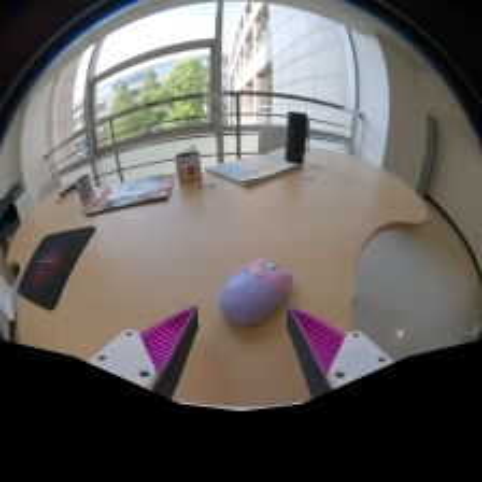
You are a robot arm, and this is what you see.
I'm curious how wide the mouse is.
Approximately 8.3cm.
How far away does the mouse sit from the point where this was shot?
Close to 20.0cm.
